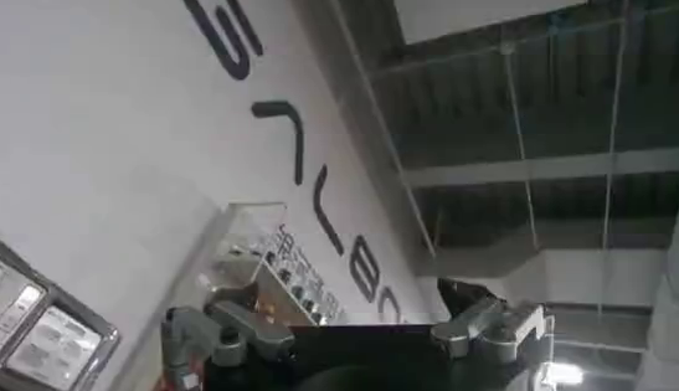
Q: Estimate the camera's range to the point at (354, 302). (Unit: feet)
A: About 12 feet.
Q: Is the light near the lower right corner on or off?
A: The light is on, glowing bright white.
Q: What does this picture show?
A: A tilted indoor view shows a pale wall with large dark characters, a clear-sided case, an overhead ceiling with beams, and gripper parts along the bottom edge.
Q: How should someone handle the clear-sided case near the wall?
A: Gently, with steady support underneath
